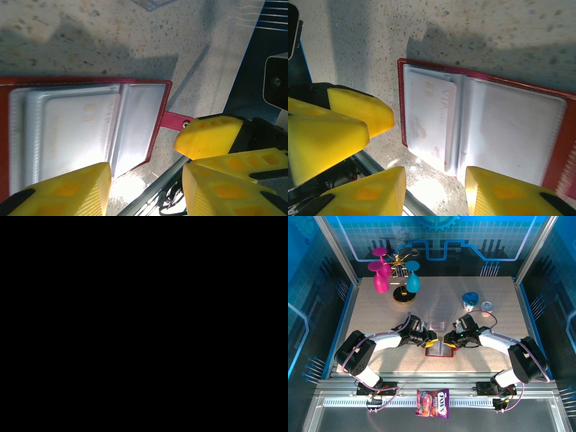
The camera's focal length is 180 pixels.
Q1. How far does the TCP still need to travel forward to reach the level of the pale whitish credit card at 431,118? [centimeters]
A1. 6.7 cm ahead.

